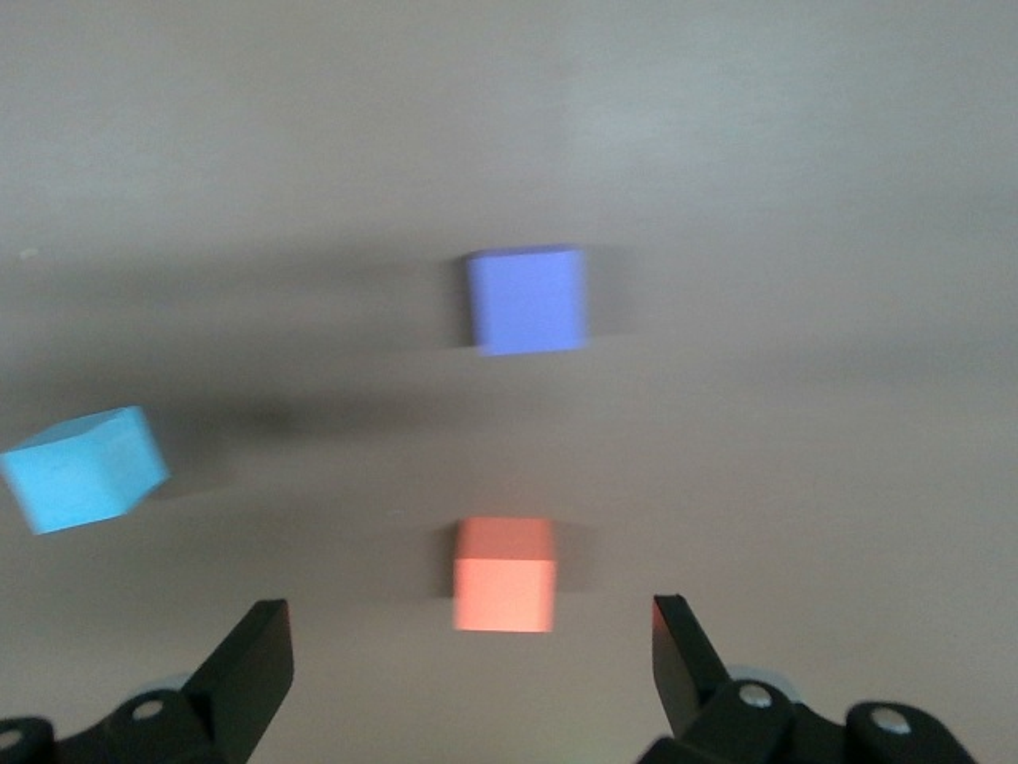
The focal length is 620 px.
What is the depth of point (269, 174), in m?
0.41
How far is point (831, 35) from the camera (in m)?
0.38
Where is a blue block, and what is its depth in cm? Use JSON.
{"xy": [83, 468], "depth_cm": 39.8}
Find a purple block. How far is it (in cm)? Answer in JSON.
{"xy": [528, 300], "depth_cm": 37.5}
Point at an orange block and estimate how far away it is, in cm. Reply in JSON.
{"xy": [505, 575], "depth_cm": 43.4}
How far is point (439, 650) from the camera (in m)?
0.53
